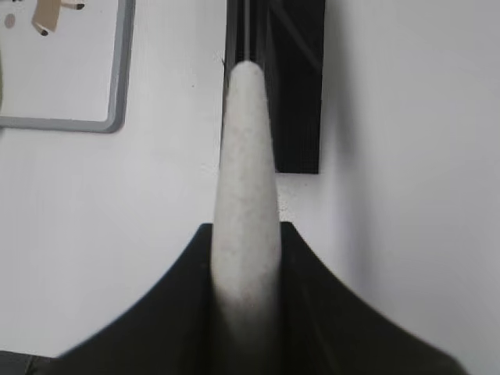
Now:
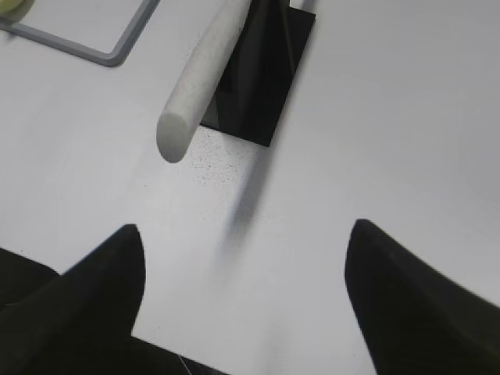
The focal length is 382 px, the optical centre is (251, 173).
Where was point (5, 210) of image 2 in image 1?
[80, 320]
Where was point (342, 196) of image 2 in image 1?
[418, 207]
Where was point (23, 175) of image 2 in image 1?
[81, 280]
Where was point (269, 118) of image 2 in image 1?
[306, 139]
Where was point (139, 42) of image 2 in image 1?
[131, 93]
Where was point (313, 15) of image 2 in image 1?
out of view
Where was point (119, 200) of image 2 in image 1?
hidden
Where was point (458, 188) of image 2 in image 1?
out of view
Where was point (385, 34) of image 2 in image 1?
out of view
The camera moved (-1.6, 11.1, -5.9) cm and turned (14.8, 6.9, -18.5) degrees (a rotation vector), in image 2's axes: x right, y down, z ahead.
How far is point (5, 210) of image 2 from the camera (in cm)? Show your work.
In image 1: (80, 320)
Lens distortion: small
Corrected for the turn = (80, 320) rotated by (-14.8, -6.9, 18.5) degrees = (-71, 376)
Parallax in y = 376 - 210 = 166 px
Pixels from centre = 376 - 173 = 203 px
Depth = (focal length · move down - pixels from centre · move ahead) / parallax = (382 · 11.1 - 203 · (-5.9)) / 166 = (4240.2 - (-1197.7)) / 166 = 5437.9 / 166 = 32.8 cm
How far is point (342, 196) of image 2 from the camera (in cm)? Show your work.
In image 1: (418, 207)
Lens distortion: small
Corrected for the turn = (418, 207) rotated by (-14.8, -6.9, 18.5) degrees = (341, 353)
Parallax in y = 353 - 196 = 157 px
Pixels from centre = 353 - 173 = 180 px
Depth = (focal length · move down - pixels from centre · move ahead) / parallax = (382 · 11.1 - 180 · (-5.9)) / 157 = (4240.2 - (-1062)) / 157 = 5302.2 / 157 = 33.8 cm
